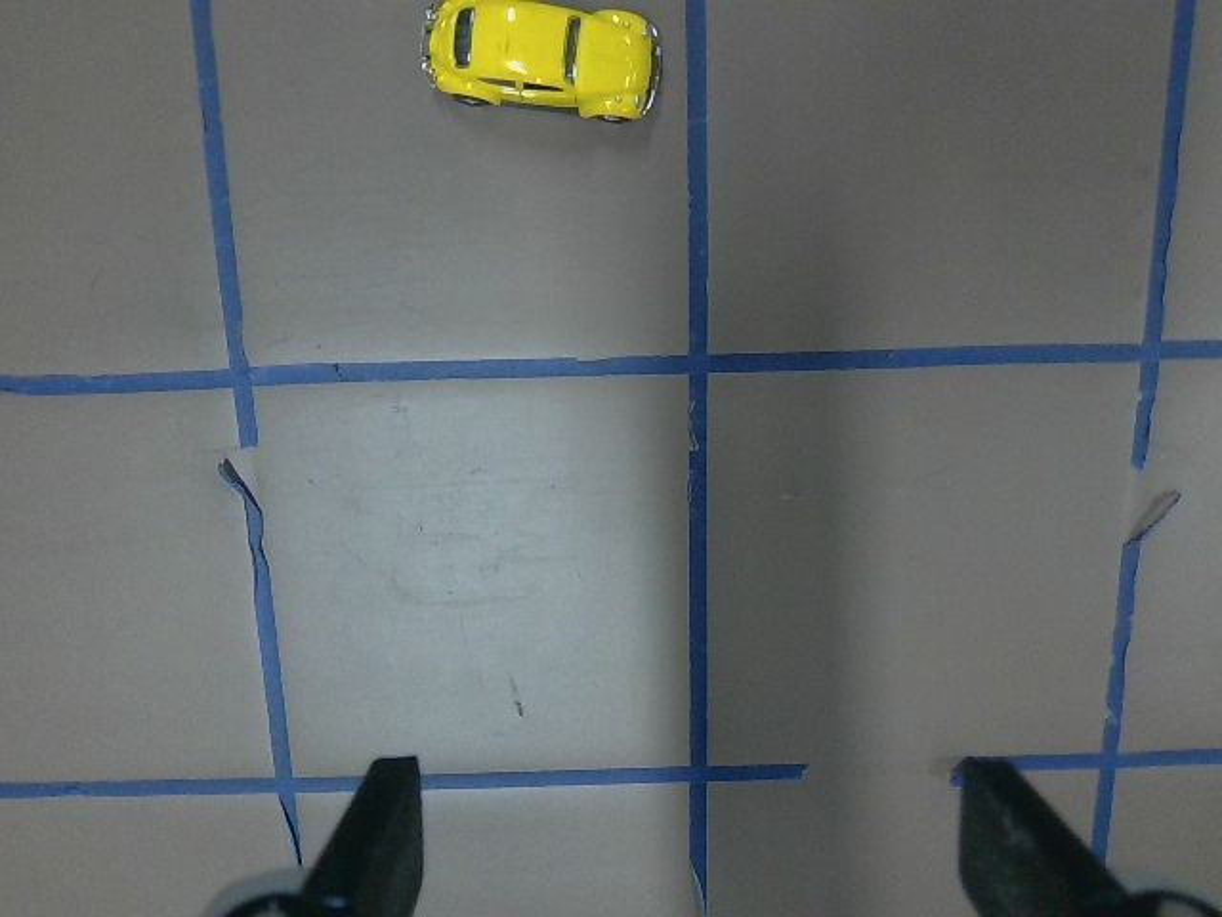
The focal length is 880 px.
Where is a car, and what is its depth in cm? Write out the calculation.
Pixel: (489, 52)
Opposite edges: (423, 47), (659, 70)
Apparent size = √((659 - 423)² + (70 - 47)²) = 237 px
True size ≈ 11.3 cm
Distance from the camera = focal length × true size / apparent size = 880 × 11.3 / 237 = 42.0 cm
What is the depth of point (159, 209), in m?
0.445
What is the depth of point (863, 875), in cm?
53.1
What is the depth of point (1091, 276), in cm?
45.9
